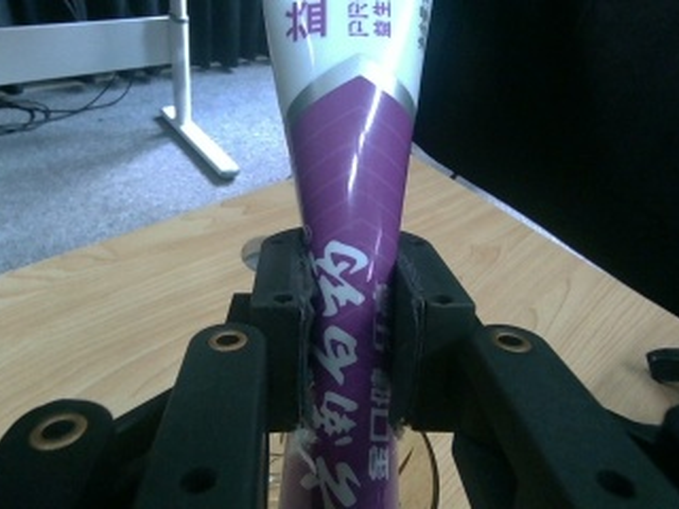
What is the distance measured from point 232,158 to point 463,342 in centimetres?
163.5

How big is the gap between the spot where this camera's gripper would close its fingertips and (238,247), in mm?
283

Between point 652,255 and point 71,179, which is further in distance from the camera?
point 71,179

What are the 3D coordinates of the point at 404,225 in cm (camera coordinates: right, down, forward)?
(6.0, -2.7, 44.4)

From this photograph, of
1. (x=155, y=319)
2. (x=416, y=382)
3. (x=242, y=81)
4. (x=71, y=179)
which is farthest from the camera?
(x=242, y=81)

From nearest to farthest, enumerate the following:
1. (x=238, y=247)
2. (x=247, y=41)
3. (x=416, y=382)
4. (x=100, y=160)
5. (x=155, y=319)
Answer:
(x=416, y=382)
(x=155, y=319)
(x=238, y=247)
(x=100, y=160)
(x=247, y=41)

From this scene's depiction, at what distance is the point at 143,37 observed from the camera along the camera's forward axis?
1419 millimetres

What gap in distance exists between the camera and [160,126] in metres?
1.69

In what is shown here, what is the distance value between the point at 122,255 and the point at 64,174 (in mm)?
1264

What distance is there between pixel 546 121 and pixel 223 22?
1606 millimetres

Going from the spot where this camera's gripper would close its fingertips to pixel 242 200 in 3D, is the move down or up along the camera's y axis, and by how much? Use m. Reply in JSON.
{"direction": "up", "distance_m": 0.053}

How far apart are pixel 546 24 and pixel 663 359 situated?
99.9 centimetres

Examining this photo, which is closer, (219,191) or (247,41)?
(219,191)

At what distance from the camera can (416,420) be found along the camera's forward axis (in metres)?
0.08

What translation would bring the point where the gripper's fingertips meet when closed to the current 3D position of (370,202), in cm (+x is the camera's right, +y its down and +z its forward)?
(0.6, -1.2, -2.3)

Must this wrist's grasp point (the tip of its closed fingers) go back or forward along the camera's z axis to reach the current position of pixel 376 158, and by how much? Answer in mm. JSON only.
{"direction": "back", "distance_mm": 23}

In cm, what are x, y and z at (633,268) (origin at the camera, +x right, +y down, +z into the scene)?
(68.9, 3.3, 114.5)

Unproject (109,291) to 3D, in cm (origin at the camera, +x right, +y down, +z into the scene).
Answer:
(-16.8, 2.7, 32.1)

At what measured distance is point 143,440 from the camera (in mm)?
66

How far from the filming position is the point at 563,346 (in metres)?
0.36

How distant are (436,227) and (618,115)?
0.85 meters

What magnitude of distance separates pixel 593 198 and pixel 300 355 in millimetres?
1251

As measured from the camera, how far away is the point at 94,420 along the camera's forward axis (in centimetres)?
5.9

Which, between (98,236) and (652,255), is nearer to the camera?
(652,255)

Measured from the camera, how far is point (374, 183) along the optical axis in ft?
0.29

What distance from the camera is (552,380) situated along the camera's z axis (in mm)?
67

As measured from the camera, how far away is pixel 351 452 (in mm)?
87
